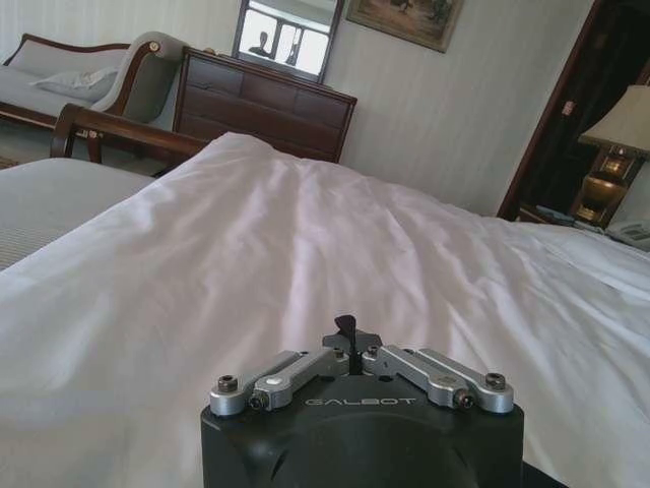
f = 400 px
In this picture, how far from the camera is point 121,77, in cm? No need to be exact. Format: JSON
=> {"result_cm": 230}
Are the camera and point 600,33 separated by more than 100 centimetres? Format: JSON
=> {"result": true}
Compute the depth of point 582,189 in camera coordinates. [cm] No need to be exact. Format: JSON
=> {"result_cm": 226}
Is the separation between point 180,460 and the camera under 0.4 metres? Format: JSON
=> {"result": true}
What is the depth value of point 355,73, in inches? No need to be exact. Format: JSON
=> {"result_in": 121}
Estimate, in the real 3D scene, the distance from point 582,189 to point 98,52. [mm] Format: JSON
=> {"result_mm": 3237}
